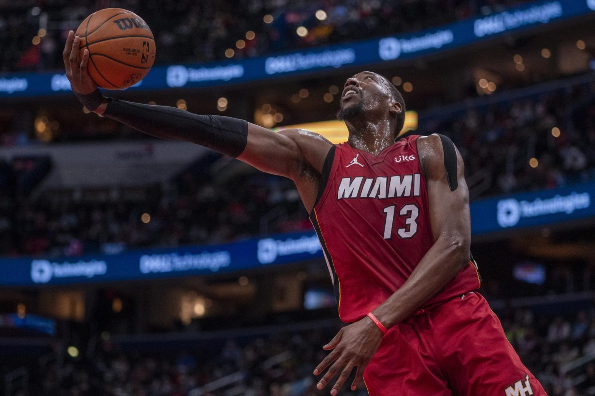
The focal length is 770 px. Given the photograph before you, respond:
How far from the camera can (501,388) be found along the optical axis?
315 cm

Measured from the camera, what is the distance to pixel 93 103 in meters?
3.54

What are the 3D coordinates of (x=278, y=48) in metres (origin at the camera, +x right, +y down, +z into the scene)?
(-0.68, -5.38, 27.80)

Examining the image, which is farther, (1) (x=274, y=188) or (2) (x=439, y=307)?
(1) (x=274, y=188)

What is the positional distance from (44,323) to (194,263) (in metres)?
4.75

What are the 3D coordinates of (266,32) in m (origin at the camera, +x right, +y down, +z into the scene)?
(-1.14, -6.05, 28.28)

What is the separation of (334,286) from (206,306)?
27.4 metres

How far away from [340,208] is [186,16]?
28163 millimetres

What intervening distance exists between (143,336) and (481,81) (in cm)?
1401

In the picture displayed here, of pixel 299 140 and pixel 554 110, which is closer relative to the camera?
pixel 299 140

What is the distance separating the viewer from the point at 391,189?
11.5 feet

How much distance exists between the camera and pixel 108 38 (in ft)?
12.3

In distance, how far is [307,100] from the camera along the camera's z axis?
101 ft

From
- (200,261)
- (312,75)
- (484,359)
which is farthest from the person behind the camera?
(312,75)

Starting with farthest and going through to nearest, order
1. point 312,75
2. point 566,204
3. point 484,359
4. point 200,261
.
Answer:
1. point 312,75
2. point 200,261
3. point 566,204
4. point 484,359

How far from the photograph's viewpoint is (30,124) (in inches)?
1222

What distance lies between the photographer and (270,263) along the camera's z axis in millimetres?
21422

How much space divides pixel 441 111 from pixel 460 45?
2190 mm

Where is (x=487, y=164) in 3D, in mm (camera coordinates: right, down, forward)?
(4494, -783, 18297)

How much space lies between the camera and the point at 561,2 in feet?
71.9

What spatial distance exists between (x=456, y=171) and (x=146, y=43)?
1.69m

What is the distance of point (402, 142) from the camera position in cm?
372

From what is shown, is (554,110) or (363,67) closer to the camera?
(554,110)
